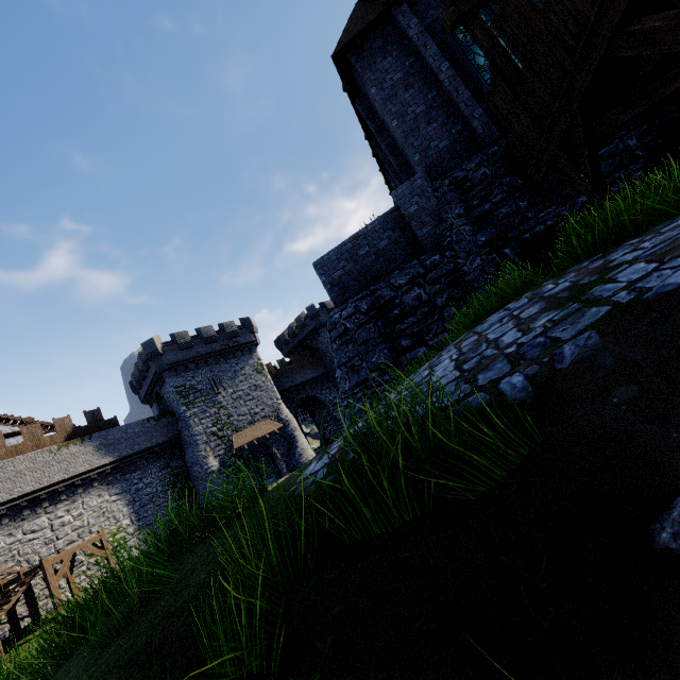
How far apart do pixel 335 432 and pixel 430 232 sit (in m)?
37.7

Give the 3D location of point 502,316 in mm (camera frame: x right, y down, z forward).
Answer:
(1874, -276, 3932)

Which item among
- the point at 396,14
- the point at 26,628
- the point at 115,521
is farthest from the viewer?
the point at 115,521

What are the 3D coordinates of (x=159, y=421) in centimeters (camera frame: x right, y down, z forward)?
(-1638, 739, 3092)

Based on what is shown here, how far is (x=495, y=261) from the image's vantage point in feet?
29.6

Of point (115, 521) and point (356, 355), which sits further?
point (115, 521)

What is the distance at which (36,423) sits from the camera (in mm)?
25031

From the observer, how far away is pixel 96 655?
8.12 ft

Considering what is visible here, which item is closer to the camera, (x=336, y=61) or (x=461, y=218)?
(x=461, y=218)

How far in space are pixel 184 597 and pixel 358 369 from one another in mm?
7394

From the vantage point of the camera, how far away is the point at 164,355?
31.8 m

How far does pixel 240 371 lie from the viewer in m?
36.0

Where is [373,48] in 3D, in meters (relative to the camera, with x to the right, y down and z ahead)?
(1.17, -10.18, 11.87)

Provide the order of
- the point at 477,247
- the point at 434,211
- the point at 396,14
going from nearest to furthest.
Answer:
the point at 477,247 < the point at 434,211 < the point at 396,14

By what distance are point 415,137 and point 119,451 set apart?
30335 millimetres

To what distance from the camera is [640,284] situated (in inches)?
83.5

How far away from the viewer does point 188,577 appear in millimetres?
2516

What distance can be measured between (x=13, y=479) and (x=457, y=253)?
3008 centimetres

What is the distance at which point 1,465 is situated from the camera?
22.2 metres

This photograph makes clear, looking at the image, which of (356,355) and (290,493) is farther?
(356,355)

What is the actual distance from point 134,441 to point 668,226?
34.0 metres

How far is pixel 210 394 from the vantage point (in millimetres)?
33094

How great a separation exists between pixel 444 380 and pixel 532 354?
85 centimetres
